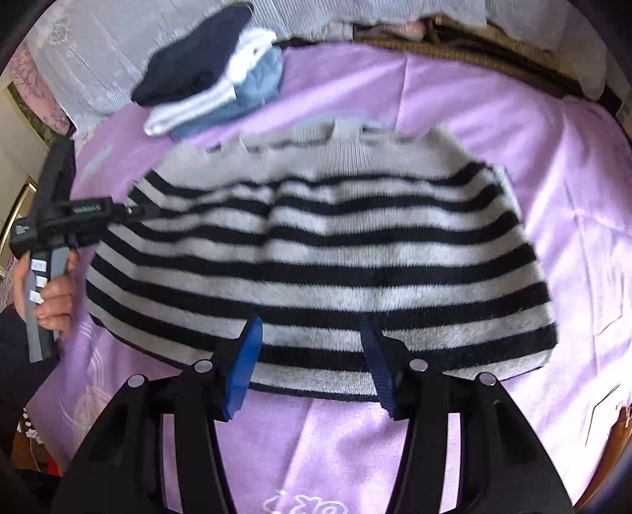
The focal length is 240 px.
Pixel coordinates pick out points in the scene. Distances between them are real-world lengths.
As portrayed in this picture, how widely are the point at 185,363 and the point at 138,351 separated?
0.06 metres

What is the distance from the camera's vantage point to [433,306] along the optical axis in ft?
0.45

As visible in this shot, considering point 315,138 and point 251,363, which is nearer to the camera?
point 251,363

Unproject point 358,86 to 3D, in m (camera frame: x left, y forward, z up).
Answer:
(-0.064, 0.269, 0.237)

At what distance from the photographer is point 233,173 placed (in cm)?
23.3

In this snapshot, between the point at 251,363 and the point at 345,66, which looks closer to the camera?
the point at 251,363

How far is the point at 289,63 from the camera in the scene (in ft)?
1.12

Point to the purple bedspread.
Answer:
(553,158)

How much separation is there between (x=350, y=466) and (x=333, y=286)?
0.12 meters

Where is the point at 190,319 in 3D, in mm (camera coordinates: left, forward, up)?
(92, 163, -45)

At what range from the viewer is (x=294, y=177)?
20.3 cm

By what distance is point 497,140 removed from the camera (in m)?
0.20

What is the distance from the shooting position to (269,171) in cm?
22.3

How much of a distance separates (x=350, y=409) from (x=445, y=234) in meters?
0.14

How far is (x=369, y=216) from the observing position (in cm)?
17.4

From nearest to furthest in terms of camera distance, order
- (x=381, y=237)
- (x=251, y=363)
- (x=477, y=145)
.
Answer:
(x=251, y=363) < (x=381, y=237) < (x=477, y=145)

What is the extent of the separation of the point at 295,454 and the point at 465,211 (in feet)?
0.69

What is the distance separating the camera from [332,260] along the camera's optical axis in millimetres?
165
